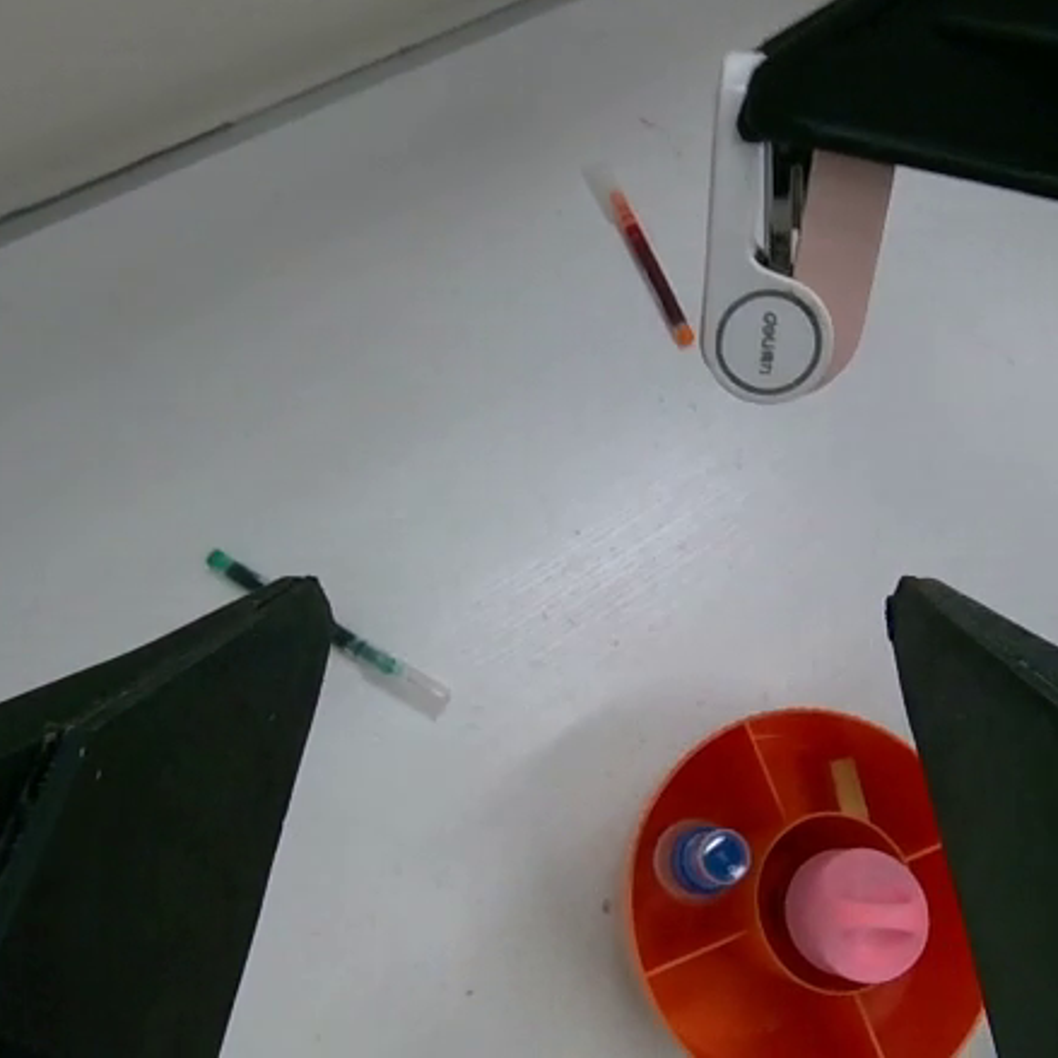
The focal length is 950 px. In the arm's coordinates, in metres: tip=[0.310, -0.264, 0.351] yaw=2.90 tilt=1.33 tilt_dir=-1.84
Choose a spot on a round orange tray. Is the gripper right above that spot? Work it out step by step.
Round orange tray: at (726, 979)
Where the gripper would land: (550, 826)
Gap right in the picture ≈ 0.066 m
Gap up in the picture ≈ -0.063 m
Picture right, in the arm's axes = (cos(yaw), sin(yaw)) = (cos(2.90), sin(2.90)) = (-0.971, 0.239)
Picture up, in the arm's axes = (-sin(yaw), cos(yaw)) = (-0.239, -0.971)
Move = gap right * picture right + gap up * picture up = 0.066 * (-0.971, 0.239) + (-0.063) * (-0.239, -0.971) = (-0.049, 0.077) m
New position = tip + move = (0.310, -0.264) + (-0.049, 0.077) = (0.261, -0.187) m
Length of the move = sqrt((-0.049)^2 + 0.077^2) = 0.091 m
Lined up (within 0.02 m)? 0.091 >= 0.02, so no
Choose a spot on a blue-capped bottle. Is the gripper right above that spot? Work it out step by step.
Blue-capped bottle: at (700, 859)
Where the gripper would land: (550, 826)
Gap right in the picture ≈ 0.045 m
Gap up in the picture ≈ -0.025 m
Picture right, in the arm's axes = (cos(yaw), sin(yaw)) = (cos(2.90), sin(2.90)) = (-0.971, 0.239)
Picture up, in the arm's axes = (-sin(yaw), cos(yaw)) = (-0.239, -0.971)
Move = gap right * picture right + gap up * picture up = 0.045 * (-0.971, 0.239) + (-0.025) * (-0.239, -0.971) = (-0.038, 0.035) m
New position = tip + move = (0.310, -0.264) + (-0.038, 0.035) = (0.272, -0.229) m
Length of the move = sqrt((-0.038)^2 + 0.035^2) = 0.052 m
Lined up (within 0.02 m)? 0.052 >= 0.02, so no
